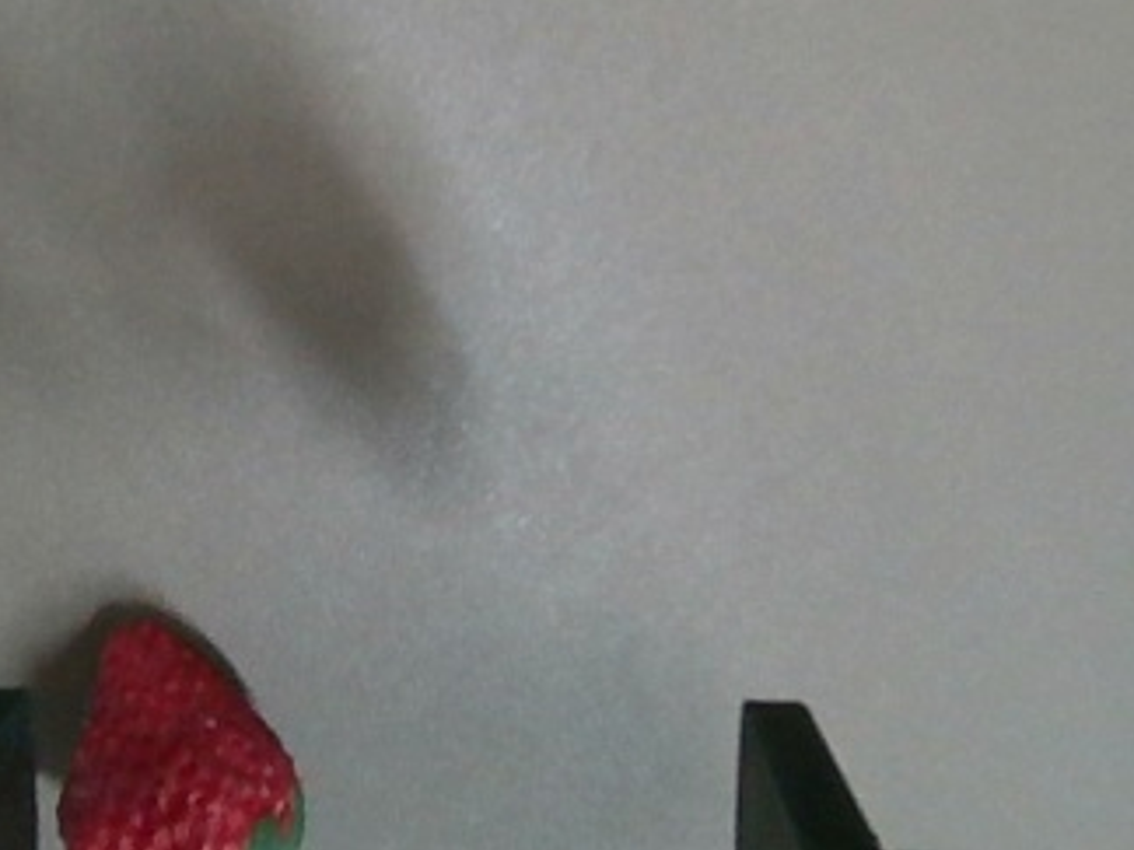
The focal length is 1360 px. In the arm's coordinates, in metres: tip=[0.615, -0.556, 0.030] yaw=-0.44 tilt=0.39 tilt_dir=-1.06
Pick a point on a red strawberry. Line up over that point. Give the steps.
Red strawberry: pixel (176, 806)
Spot straight below the gripper: (323, 641)
Error right in the image ≈ -0.024 m
Error up in the image ≈ 0.005 m (measured parallel to the ground, though from here the point appears below the landing spot)
Image right, in the arm's axes = (cos(yaw), sin(yaw)) = (cos(-0.44), sin(-0.44)) = (0.905, -0.426)
Image up, in the arm's axes = (-sin(yaw), cos(yaw)) = (0.426, 0.905)
Move = error right · image right + error up · image up = -0.024 · (0.905, -0.426) + 0.005 · (0.426, 0.905) = (-0.020, 0.015) m
New position = tip + move = (0.615, -0.556) + (-0.020, 0.015) = (0.595, -0.541) m
Distance to move = √((-0.020)² + 0.015²) = 0.025 m
Lined up before the move (within 0.02 m)? 0.025 ≥ 0.02, so no
